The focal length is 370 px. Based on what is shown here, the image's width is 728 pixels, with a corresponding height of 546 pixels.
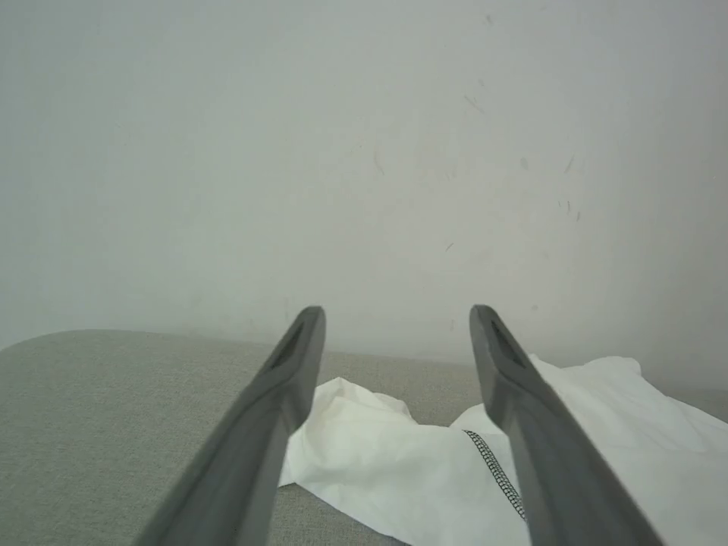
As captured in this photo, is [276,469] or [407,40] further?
[407,40]

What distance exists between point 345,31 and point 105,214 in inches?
16.67

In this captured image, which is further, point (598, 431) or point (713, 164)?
point (713, 164)

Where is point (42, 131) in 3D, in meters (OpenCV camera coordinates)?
(-0.435, -0.192, 0.537)

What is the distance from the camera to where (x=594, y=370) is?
449 millimetres

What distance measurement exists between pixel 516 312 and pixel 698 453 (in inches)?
11.87

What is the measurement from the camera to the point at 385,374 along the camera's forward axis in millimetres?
426

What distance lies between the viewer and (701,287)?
52.9cm

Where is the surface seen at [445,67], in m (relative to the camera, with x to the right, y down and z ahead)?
(0.103, -0.263, 0.463)

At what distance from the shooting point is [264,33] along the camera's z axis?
0.472 metres

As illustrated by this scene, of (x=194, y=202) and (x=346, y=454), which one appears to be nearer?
(x=346, y=454)

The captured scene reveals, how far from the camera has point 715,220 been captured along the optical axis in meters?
0.490

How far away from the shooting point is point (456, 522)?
0.243 m

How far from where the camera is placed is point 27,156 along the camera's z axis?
55.1 cm

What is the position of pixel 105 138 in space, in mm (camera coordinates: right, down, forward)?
(-348, -182, 535)

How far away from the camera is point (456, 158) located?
0.501 m

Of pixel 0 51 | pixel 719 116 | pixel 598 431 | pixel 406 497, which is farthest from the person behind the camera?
pixel 0 51

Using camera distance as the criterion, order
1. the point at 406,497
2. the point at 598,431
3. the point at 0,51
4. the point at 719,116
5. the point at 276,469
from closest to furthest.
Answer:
the point at 276,469, the point at 406,497, the point at 598,431, the point at 719,116, the point at 0,51

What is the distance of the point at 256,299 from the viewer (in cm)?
60.3

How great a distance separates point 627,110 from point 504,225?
0.224m

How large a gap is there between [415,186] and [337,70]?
0.179m

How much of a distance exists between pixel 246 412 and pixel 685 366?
782mm

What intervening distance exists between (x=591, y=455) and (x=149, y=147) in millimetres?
612
